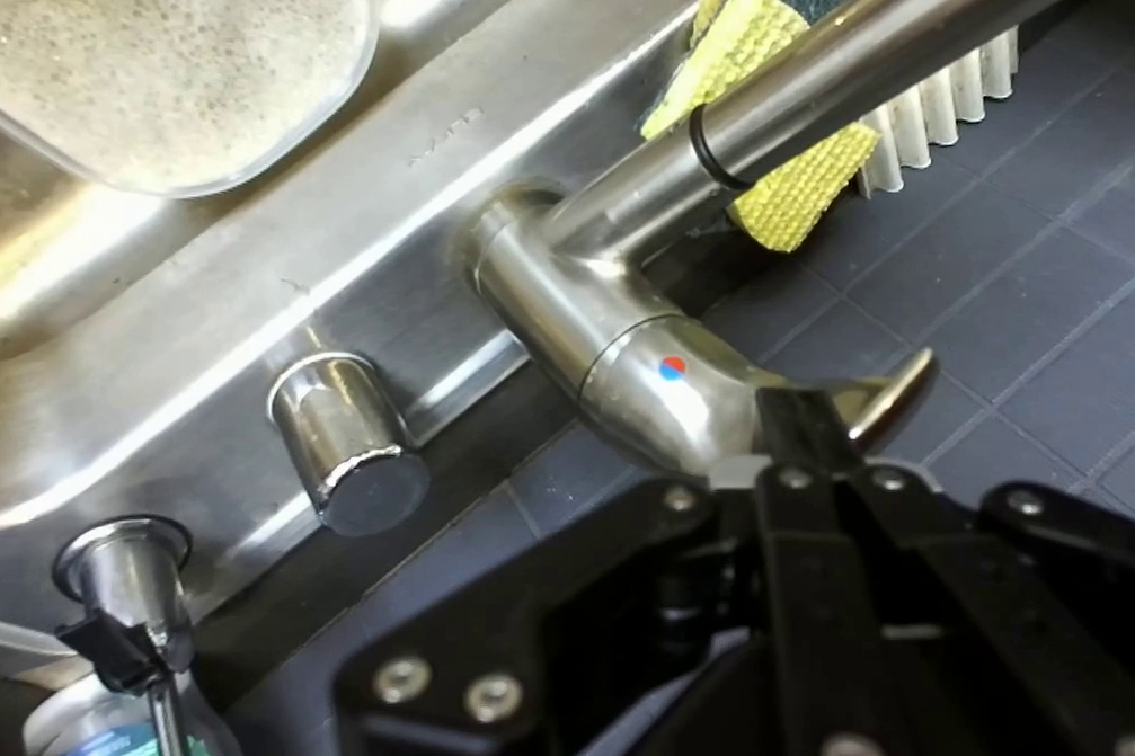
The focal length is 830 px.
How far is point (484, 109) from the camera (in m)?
0.35
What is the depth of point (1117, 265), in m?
0.38
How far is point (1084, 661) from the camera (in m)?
0.08
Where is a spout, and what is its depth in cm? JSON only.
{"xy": [828, 73], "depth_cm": 22.0}
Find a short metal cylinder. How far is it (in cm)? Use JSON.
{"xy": [344, 439], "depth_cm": 30.3}
